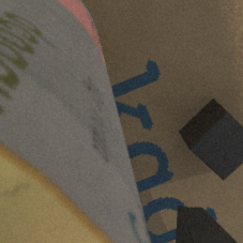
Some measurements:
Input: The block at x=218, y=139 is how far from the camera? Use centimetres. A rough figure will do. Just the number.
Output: 15
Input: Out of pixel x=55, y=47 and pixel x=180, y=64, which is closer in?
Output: pixel x=55, y=47
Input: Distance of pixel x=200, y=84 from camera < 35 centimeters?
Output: Yep.
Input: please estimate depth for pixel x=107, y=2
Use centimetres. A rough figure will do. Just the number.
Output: 14
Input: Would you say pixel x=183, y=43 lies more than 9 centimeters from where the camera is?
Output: Yep.
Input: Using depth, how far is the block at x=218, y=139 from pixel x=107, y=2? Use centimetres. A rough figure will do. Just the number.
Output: 6
